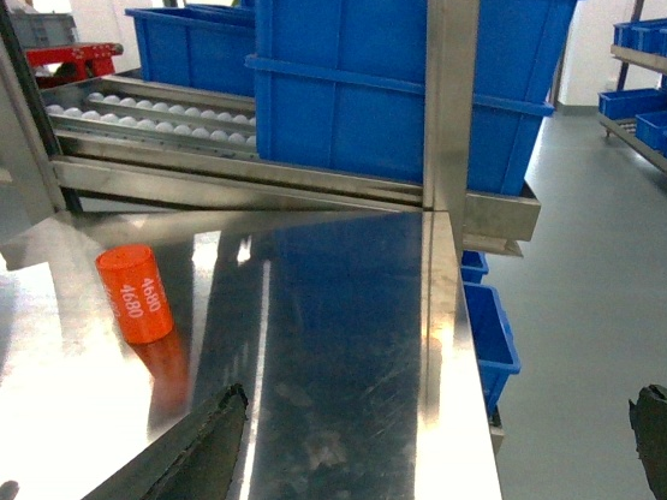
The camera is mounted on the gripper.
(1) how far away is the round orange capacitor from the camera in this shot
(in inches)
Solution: 16.3
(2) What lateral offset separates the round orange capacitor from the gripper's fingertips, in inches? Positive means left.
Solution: 9.6
